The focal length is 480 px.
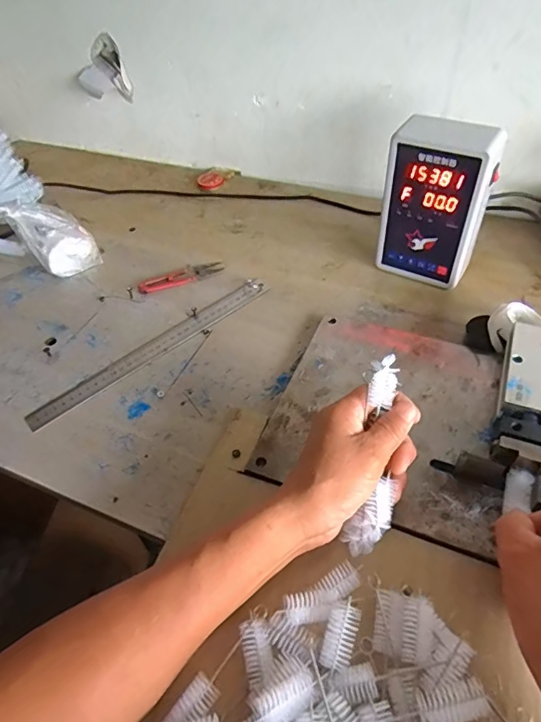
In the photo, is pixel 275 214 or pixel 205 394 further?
pixel 275 214

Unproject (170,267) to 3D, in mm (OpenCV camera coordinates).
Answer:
(-146, -136, 696)

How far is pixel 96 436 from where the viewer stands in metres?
0.50

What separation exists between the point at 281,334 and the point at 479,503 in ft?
0.95

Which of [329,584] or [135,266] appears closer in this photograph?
[329,584]

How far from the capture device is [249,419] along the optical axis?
19.38 inches

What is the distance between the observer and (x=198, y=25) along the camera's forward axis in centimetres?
71.3

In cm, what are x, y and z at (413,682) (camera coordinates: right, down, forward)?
(9.5, 21.2, 31.6)

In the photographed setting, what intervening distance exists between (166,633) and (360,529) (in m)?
0.15

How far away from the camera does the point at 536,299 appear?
0.60m

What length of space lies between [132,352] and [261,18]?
50.3cm

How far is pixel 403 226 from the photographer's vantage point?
23.41 inches

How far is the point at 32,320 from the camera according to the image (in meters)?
0.64

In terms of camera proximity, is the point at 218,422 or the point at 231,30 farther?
the point at 231,30

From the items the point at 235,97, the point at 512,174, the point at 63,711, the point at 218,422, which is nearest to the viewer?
the point at 63,711

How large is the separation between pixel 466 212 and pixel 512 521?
34.7 cm

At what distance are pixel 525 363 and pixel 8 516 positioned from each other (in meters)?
1.05

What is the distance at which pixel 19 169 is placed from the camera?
811 millimetres

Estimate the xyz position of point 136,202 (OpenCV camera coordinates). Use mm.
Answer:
(-232, -274, 829)

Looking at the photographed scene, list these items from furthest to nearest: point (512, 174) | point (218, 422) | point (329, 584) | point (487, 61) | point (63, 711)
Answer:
point (512, 174), point (487, 61), point (218, 422), point (329, 584), point (63, 711)

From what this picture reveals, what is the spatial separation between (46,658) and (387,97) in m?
0.76

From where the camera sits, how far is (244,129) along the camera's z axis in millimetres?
815

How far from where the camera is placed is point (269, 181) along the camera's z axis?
0.84 m
